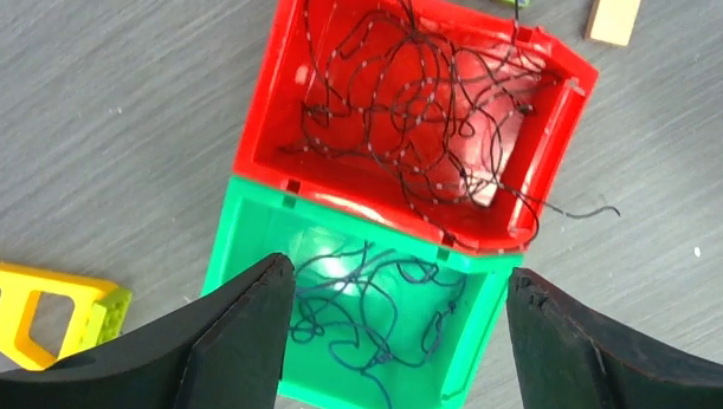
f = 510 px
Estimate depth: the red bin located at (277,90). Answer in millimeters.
Approximately 276 mm.
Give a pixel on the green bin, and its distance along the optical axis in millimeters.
(223,244), 295 mm
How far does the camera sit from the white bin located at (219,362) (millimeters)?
I can't find the white bin in this picture.
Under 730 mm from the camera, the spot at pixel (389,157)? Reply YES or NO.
YES
